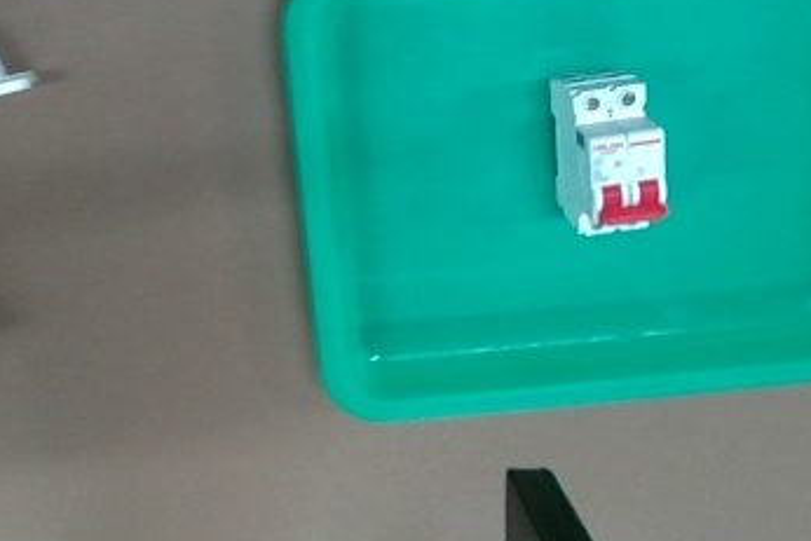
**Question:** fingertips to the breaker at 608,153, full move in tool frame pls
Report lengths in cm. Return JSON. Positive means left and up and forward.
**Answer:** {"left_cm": -15.9, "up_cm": 3.1, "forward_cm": 26.7}

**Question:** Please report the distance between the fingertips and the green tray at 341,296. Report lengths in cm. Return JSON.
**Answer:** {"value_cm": 33.4}

